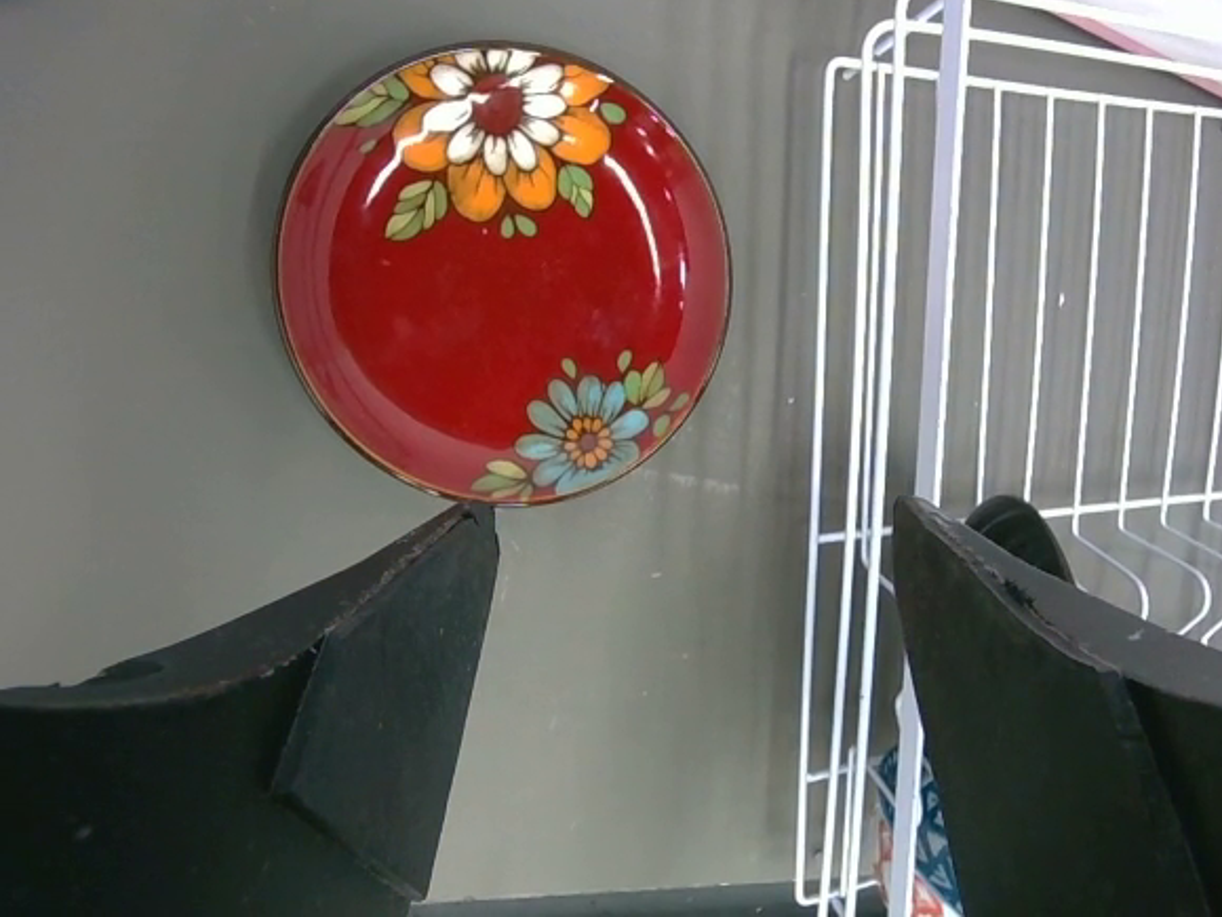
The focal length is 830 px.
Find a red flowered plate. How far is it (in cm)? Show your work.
Location: (502, 258)
Edges: (503, 45), (503, 502)
Apparent size = 502 − 45 = 457 px
True size ≈ 15.7 cm
Distance = focal length × true size / apparent size = 830 × 15.7 / 457 = 28.5 cm
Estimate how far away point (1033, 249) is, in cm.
38.7
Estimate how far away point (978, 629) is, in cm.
10.2
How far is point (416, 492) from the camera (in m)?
0.300
